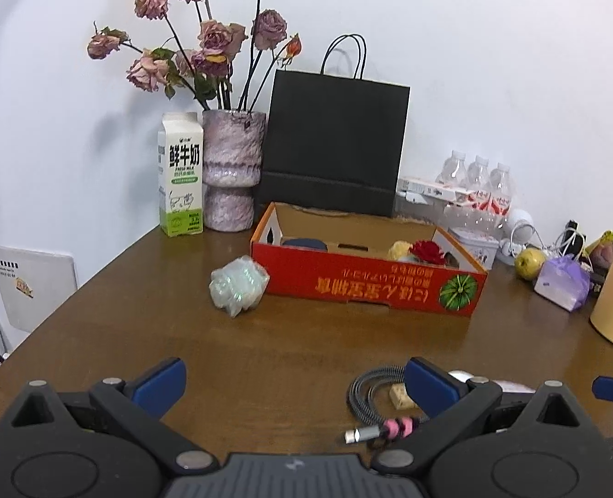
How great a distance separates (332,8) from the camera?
604 millimetres

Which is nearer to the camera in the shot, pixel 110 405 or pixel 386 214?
pixel 110 405

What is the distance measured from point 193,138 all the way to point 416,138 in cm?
46.3

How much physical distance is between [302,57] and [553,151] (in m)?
0.650

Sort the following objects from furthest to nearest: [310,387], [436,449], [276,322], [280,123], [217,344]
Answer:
[280,123], [276,322], [217,344], [310,387], [436,449]

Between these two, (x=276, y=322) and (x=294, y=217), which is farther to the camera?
(x=294, y=217)

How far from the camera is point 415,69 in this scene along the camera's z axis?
2.117 ft

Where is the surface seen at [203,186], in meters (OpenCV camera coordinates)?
(-0.207, -0.129, 0.664)

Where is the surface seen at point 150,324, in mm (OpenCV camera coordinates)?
(-176, 83, 352)

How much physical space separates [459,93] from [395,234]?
364mm

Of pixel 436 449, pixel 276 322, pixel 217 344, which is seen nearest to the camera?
pixel 436 449

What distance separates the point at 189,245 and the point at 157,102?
374mm

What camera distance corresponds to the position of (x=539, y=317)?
18.70 inches

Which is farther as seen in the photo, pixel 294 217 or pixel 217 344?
pixel 294 217

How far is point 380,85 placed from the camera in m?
0.561

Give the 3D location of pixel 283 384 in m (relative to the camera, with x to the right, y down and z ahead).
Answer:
(-0.020, 0.123, 0.293)

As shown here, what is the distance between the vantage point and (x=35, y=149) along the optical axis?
2.328ft

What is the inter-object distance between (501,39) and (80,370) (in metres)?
0.972

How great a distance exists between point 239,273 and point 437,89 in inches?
23.47

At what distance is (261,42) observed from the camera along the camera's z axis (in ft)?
1.591

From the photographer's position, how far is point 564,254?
0.686 meters

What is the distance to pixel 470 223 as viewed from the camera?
706mm

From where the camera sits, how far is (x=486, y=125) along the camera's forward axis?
67.5 centimetres
